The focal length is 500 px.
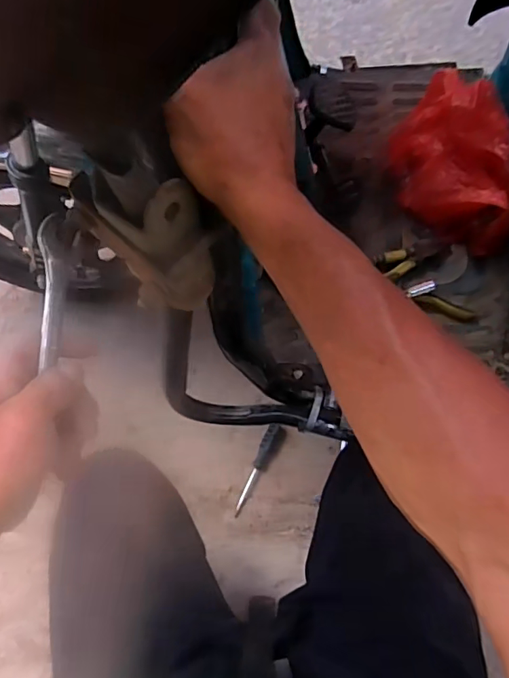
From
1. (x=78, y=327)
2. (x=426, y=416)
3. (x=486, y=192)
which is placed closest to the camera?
(x=426, y=416)

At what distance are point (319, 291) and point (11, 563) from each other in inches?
32.59

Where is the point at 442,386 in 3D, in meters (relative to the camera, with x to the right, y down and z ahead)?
(0.097, 0.025, 0.257)

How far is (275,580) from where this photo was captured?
0.832m

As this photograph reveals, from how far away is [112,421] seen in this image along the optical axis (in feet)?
3.570

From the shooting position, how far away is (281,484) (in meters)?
0.953

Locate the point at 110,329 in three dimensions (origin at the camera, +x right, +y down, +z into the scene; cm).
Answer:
(-35.6, -2.0, 122.5)

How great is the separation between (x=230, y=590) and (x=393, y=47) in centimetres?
144.5

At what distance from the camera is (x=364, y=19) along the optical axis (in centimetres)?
145.5

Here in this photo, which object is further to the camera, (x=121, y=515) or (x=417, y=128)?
(x=417, y=128)

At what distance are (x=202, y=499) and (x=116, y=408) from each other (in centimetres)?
29.7

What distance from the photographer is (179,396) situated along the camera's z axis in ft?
1.976

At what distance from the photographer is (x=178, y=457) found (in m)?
1.006

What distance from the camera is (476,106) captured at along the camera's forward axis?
743mm

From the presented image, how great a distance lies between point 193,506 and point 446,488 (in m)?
0.777

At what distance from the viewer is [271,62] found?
30.6 cm

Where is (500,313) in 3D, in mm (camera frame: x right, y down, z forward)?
(371, -37, 760)

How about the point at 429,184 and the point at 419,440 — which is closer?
the point at 419,440

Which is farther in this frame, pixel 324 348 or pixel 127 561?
pixel 127 561

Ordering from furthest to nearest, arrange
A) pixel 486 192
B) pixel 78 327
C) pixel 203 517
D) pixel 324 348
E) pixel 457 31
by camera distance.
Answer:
pixel 457 31
pixel 78 327
pixel 203 517
pixel 486 192
pixel 324 348

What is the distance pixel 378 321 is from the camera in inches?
10.62

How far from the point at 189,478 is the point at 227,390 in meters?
0.192

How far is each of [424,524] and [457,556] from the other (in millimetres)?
22
